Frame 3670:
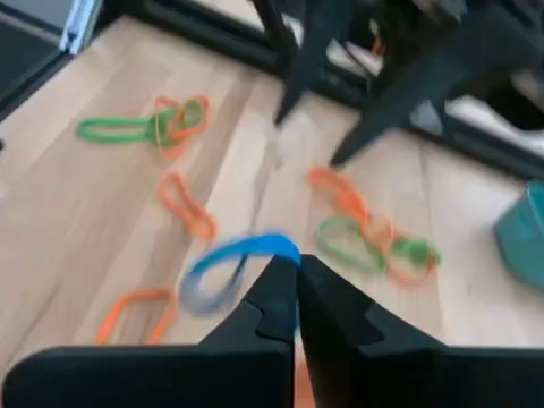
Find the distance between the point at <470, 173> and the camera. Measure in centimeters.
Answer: 50.7 centimeters
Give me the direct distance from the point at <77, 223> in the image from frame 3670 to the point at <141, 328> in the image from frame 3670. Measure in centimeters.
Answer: 9.3 centimeters
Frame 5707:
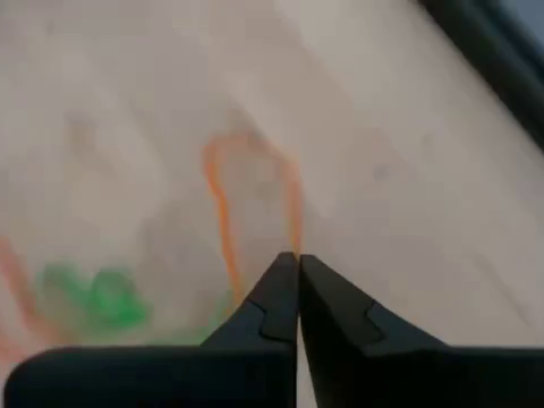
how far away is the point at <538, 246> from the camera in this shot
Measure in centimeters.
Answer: 18.1 centimeters
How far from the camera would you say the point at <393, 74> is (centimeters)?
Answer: 19.2 centimeters
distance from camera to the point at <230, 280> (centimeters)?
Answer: 17.0 centimeters
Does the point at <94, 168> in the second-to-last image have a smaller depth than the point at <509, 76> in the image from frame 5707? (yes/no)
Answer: no
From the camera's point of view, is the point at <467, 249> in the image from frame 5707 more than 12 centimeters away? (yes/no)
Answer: yes
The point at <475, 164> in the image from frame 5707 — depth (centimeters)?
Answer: 18.6 centimeters
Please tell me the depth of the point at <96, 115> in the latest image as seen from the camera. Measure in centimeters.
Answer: 18.0 centimeters
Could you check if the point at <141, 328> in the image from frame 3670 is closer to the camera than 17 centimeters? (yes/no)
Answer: no
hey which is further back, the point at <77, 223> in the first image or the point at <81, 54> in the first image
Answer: the point at <81, 54> in the first image
